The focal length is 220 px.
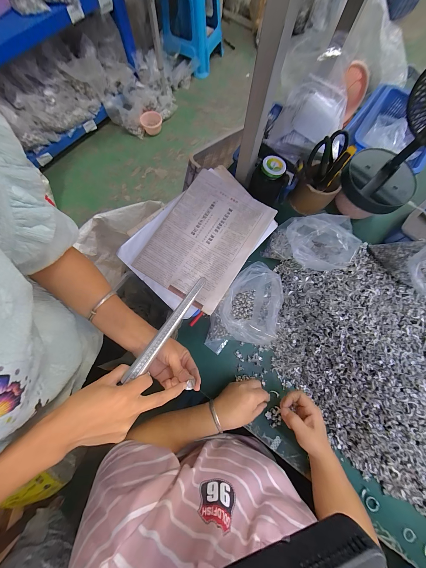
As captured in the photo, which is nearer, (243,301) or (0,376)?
(0,376)

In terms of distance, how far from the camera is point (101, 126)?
1.625 metres

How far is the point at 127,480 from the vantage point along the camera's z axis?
0.299 meters

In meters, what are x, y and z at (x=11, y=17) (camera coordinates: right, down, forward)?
(-1.025, -1.359, 1.098)

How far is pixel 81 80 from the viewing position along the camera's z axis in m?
1.405

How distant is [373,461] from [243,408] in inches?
11.92

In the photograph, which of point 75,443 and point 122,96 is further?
point 122,96

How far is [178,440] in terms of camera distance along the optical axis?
0.384 metres

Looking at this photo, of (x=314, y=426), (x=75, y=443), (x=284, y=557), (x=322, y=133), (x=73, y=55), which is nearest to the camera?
(x=284, y=557)

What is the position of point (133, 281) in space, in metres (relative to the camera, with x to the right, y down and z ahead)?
(-0.178, -0.006, 0.478)

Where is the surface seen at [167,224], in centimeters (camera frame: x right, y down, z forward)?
(-10.0, -13.0, 47.0)

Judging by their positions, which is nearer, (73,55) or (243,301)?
(243,301)

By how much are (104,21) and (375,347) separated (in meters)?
2.347

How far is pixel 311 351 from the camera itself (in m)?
0.458

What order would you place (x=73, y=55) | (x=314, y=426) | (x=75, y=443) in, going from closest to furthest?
(x=75, y=443)
(x=314, y=426)
(x=73, y=55)

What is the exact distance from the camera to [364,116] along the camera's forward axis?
61.9 centimetres

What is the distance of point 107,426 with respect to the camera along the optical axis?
9.94 inches

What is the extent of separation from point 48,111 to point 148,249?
1.652m

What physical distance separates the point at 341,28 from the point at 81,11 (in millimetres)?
1484

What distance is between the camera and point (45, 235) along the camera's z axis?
0.218 meters

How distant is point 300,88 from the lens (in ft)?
1.694

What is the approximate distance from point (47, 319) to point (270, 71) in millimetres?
478
